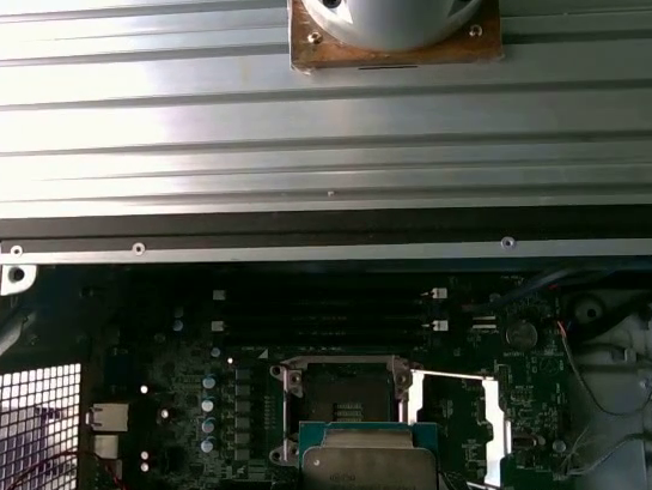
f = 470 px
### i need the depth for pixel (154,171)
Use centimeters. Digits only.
36.3

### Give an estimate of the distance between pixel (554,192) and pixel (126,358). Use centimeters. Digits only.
32.6

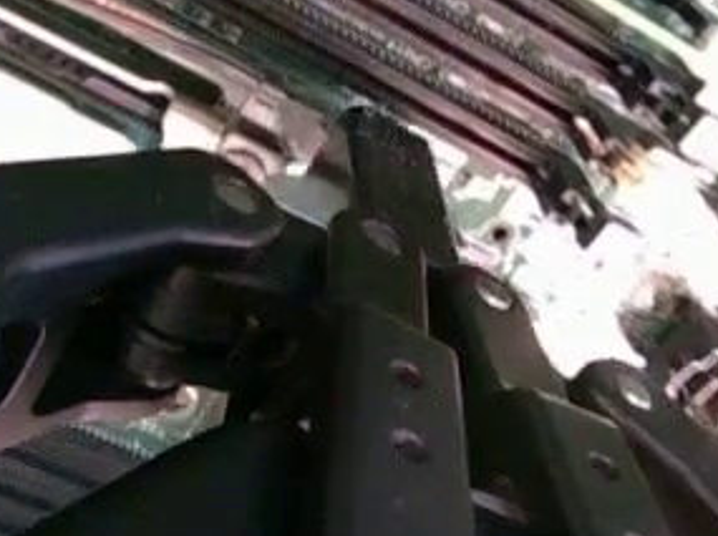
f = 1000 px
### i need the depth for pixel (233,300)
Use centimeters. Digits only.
10.9

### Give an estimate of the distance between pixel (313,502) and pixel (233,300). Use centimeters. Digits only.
3.6

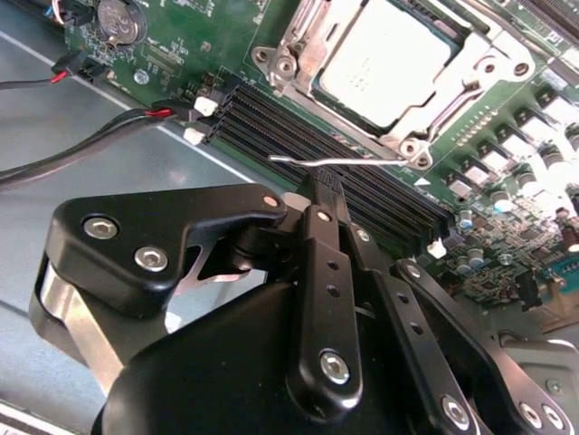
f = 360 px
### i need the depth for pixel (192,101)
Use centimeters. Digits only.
19.2

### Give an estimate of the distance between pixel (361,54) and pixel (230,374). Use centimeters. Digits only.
13.2

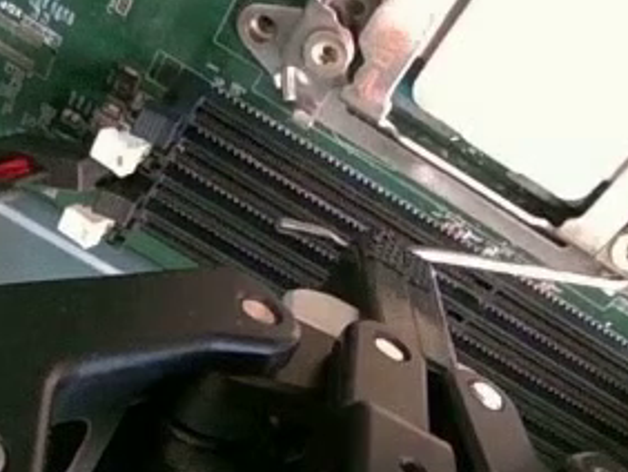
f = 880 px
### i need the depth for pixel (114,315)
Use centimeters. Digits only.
10.1

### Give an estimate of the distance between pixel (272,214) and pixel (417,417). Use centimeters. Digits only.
8.4

